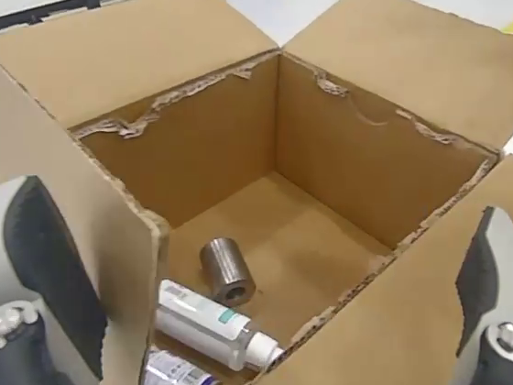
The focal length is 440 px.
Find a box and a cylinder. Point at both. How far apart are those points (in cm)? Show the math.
Box: pixel (423, 73), depth ≈ 38.5 cm
Cylinder: pixel (230, 271), depth ≈ 38.3 cm
Offset across the image ≈ 24.3 cm
Depth offset = 38.5 - 38.3 = 0.2 cm
Straight-line distance = √(offset across the image² + depth offset²) = √(24.3² + 0.2²) = 24.3 cm
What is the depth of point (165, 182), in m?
0.414
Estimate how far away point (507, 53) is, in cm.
37.5
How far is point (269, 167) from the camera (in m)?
0.524
